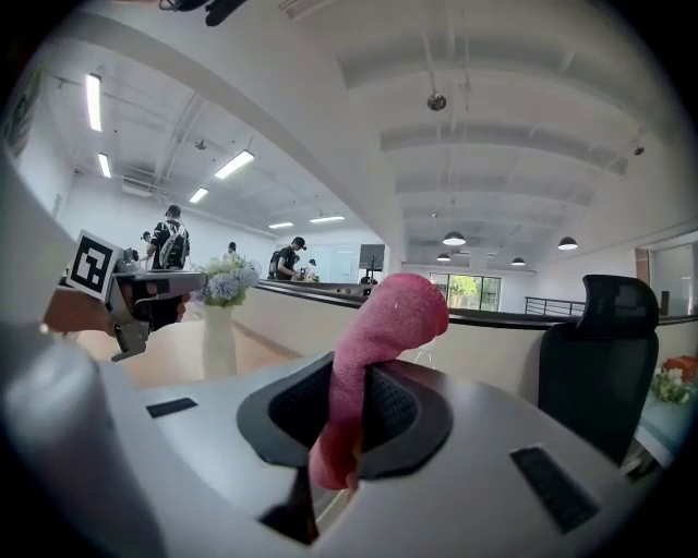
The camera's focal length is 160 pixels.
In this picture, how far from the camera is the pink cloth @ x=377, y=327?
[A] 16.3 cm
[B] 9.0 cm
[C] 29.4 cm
B
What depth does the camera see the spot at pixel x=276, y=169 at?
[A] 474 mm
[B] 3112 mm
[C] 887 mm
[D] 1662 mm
B
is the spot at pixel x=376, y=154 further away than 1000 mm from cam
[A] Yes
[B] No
A
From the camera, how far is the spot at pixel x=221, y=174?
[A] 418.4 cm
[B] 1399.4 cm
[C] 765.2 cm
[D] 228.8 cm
D
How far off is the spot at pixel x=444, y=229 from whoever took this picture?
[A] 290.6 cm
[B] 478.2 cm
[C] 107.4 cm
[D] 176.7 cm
B
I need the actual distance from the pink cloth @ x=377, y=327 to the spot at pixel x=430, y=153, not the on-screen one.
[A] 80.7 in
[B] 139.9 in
B
